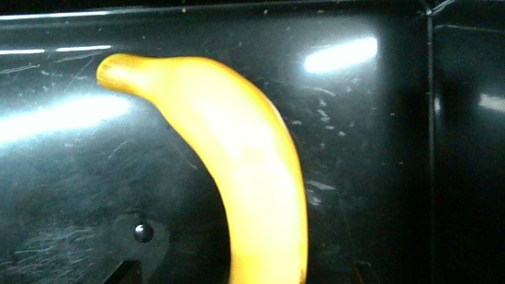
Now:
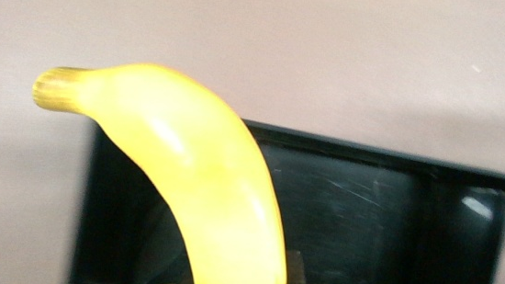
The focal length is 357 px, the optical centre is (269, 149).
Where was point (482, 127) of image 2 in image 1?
out of view
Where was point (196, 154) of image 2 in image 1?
moved
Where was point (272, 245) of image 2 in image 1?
moved
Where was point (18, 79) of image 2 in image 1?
out of view
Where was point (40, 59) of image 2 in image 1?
out of view
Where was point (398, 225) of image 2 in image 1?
[379, 103]
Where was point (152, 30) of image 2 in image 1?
out of view
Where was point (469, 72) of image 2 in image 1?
out of view
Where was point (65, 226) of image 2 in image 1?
out of view
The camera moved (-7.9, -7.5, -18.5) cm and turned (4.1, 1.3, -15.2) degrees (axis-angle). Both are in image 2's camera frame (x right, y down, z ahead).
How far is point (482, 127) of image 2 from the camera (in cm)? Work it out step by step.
Match in image 1: out of view, so can't triangulate
Depth by eye: about 37.0 cm
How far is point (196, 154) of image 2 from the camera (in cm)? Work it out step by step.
Match in image 1: it moved, so can't triangulate
Depth by eye: about 11.8 cm
